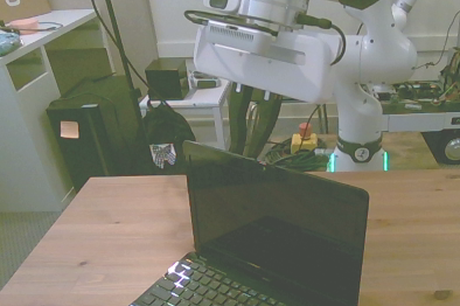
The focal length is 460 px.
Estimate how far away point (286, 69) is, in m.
0.544
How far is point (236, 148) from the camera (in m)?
0.620
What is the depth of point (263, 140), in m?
0.591
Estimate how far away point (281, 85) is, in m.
0.551
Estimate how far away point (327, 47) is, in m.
0.517
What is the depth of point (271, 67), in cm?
55.4
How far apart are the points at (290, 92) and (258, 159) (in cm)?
10.3
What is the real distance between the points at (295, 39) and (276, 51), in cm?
3.2
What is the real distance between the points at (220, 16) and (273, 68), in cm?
9.7
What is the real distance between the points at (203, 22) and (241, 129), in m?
0.142
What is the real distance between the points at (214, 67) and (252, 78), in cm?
6.3
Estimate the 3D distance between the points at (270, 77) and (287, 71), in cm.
2.5
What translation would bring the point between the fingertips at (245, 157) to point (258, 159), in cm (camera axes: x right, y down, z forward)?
1.9, 0.5, -1.3
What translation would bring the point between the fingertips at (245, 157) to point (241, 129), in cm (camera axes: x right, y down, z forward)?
-0.6, -3.7, -0.5
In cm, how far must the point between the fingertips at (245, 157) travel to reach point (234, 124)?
4.6
